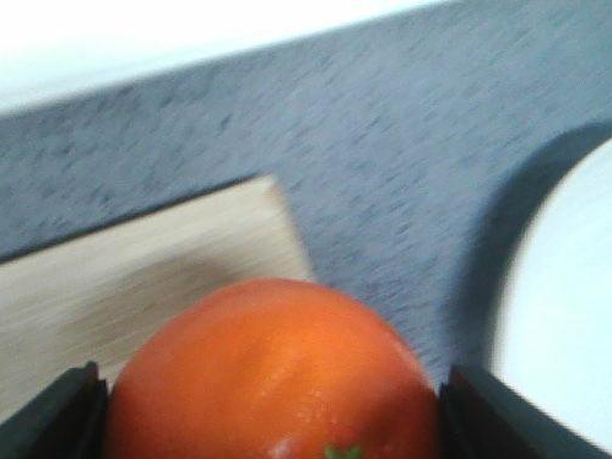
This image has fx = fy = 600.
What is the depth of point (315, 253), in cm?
20.6
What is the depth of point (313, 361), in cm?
9.9
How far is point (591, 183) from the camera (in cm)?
22.7
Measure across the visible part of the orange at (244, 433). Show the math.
Physical span ~ 5.8 cm
Edges: (107, 433), (437, 433)
Span in pixels = 437 - 107 = 330 px
